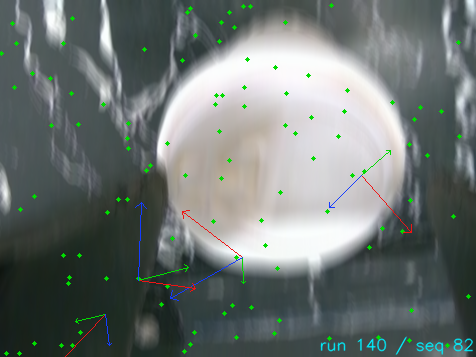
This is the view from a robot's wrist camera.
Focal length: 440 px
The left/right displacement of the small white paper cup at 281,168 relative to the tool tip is 0.005 m to the left.
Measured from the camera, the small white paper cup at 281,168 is 0.145 m away.
